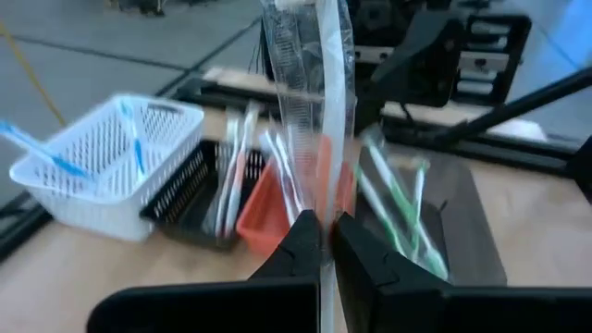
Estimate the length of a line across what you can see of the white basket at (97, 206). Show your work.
True size ≈ 19.7 cm
Edge pixels: (68, 224), (135, 96)
Size in the image = √((135 − 68)² + (224 − 96)²) = 144 px
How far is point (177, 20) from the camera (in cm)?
364.7
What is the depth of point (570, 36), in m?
3.524
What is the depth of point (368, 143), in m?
0.387
